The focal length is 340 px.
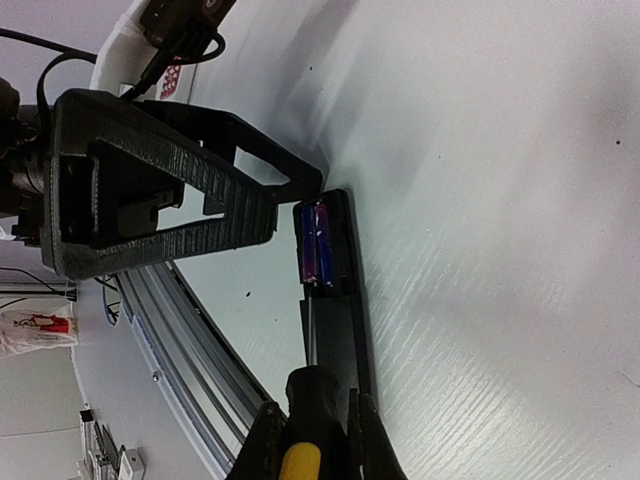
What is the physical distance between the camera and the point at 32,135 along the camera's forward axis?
139mm

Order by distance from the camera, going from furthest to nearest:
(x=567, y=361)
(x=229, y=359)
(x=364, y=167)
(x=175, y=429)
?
(x=175, y=429), (x=229, y=359), (x=364, y=167), (x=567, y=361)

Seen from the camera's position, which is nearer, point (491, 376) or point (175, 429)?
point (491, 376)

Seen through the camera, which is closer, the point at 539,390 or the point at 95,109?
the point at 95,109

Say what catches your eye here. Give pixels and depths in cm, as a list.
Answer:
- black remote (352, 320): 16.9 cm
- screwdriver (312, 391): 9.5 cm
- counter (480, 200): 13.7 cm

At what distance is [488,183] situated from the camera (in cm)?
13.5

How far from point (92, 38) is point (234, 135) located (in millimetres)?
513

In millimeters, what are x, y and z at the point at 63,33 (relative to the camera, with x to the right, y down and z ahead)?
(-427, -355, 406)

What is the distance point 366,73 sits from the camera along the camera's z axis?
179mm

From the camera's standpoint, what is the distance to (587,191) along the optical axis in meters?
0.10

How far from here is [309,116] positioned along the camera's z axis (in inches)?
8.16

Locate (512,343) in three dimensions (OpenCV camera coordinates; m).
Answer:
(0.084, 0.043, 0.123)

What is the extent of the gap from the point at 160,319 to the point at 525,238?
0.31 m

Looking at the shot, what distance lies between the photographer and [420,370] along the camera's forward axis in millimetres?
151

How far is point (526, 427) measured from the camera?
0.372 ft

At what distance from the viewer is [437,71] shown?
0.494 ft

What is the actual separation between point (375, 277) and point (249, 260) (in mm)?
102

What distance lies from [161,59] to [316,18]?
125mm
